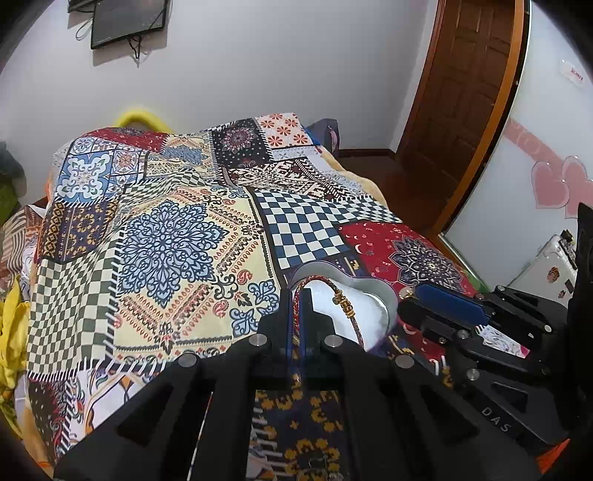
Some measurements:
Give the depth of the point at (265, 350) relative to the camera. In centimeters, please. That's 7.4 centimeters.
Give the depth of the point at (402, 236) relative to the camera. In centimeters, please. That's 29.4 centimeters.
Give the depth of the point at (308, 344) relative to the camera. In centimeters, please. That's 7.9 centimeters.
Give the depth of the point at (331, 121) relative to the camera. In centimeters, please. That's 125.1 centimeters.
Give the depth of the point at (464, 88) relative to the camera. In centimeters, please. That's 105.4 centimeters.
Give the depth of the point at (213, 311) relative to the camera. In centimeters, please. That's 18.7 centimeters.
